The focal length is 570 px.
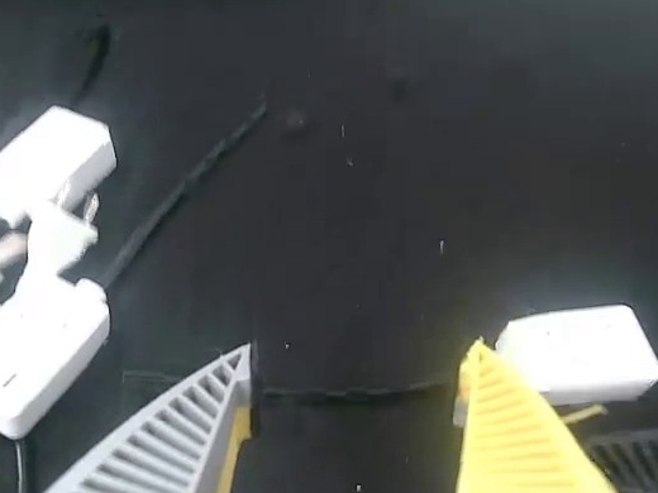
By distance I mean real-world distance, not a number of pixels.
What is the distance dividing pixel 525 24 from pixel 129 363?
307mm

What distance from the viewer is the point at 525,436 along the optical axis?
9.5 cm

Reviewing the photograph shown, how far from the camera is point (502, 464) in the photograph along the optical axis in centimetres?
8.9

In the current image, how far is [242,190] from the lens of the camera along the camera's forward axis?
0.261 meters

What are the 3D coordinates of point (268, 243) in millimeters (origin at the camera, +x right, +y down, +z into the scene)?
(-26, -1, 245)

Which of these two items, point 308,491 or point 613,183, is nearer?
point 308,491

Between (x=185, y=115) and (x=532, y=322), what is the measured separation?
0.187 metres

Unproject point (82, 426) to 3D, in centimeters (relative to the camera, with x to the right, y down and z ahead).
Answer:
(-8.3, 6.1, 19.2)

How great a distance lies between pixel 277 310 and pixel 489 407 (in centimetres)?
13.1

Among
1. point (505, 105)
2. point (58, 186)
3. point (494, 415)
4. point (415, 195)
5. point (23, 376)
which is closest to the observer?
point (494, 415)

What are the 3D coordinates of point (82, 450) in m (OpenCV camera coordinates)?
(-0.081, 0.067, 0.188)

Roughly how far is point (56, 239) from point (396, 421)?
0.144m

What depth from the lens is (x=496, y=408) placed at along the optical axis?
0.341 ft

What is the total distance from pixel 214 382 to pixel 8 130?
0.218m

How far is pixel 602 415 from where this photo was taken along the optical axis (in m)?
0.214

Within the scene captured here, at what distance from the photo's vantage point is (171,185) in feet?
0.848

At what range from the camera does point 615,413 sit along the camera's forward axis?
0.215 metres

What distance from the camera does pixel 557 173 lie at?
28.8 cm

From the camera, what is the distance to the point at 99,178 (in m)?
0.249

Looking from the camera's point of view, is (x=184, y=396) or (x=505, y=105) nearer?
(x=184, y=396)

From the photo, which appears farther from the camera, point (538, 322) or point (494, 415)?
point (538, 322)

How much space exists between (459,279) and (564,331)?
0.153 ft

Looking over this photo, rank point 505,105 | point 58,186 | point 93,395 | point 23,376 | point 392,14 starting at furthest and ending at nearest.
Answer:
point 392,14 > point 505,105 > point 58,186 > point 93,395 > point 23,376
